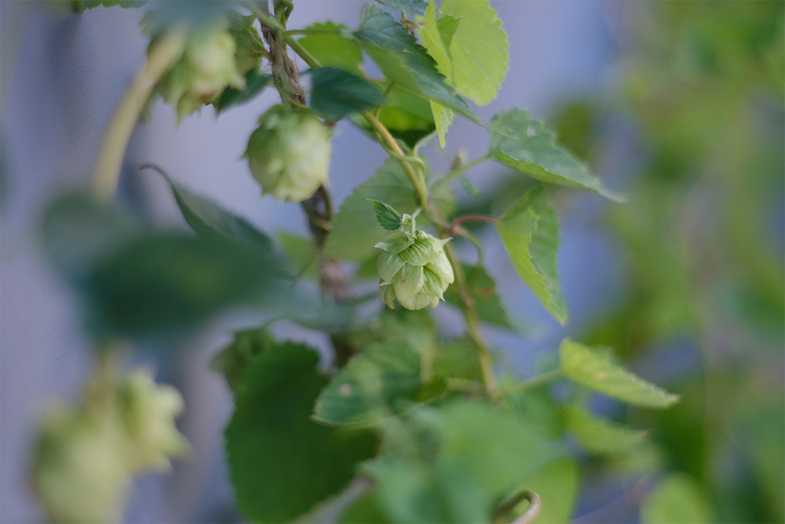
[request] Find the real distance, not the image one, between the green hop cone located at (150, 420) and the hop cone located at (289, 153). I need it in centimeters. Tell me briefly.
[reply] Around 9 cm.
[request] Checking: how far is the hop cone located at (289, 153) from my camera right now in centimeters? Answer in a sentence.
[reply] That's 26 cm.
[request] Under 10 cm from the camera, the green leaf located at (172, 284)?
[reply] no
